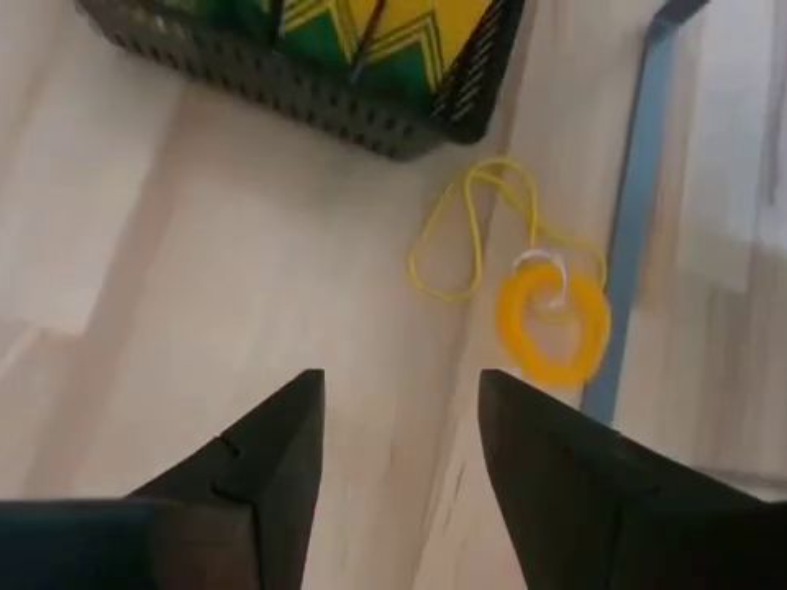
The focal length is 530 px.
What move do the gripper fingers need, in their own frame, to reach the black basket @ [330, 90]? Left: 2.2 cm / up: 5.8 cm / forward: 10.2 cm
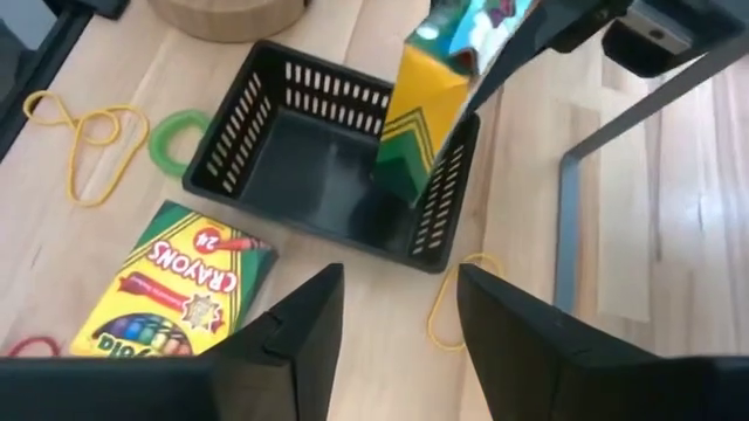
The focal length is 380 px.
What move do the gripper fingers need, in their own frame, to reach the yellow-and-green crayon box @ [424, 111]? Right: 0.9 cm / up: 4.1 cm / forward: 5.0 cm
